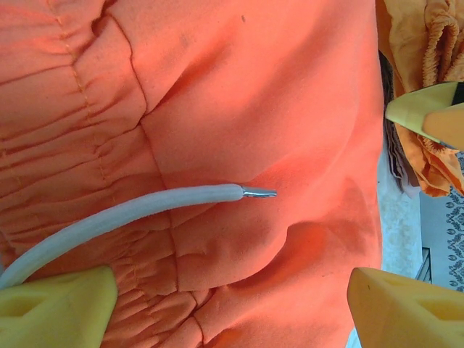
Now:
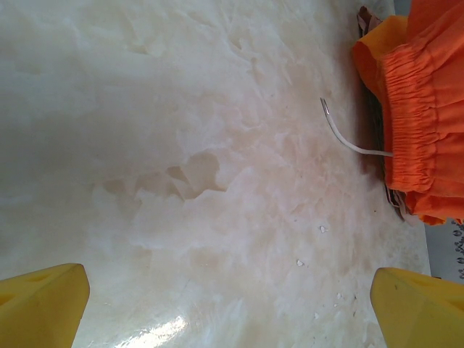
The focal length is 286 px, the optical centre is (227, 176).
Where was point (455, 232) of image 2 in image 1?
[448, 204]
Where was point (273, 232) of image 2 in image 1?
hidden
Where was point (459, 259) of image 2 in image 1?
[449, 230]
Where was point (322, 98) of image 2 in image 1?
hidden
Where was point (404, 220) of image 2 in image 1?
[403, 192]
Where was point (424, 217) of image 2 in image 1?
[427, 188]
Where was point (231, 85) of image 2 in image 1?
hidden
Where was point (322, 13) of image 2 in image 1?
out of view
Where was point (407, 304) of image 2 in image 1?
on the gripper
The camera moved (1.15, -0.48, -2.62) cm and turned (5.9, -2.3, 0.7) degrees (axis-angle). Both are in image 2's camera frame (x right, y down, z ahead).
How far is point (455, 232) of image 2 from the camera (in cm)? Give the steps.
Same point in image 1: (448, 204)
Lens distortion: small
Corrected for the turn = (448, 204) rotated by (-5.9, 2.3, -0.7) degrees = (471, 233)
Parallax in x = 471 − 455 = 16 px
Pixels from centre = 471 − 227 = 244 px
Depth = (focal length × move right − pixels from centre × move ahead) / parallax = (286 × 1.15 − 244 × (-2.62)) / 16 = (328.9 − (-639.28)) / 16 = 968.18 / 16 = 60.5 cm
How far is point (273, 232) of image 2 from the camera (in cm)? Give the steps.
Same point in image 1: hidden, so can't triangulate
Depth by eye ≈ 22.1 cm
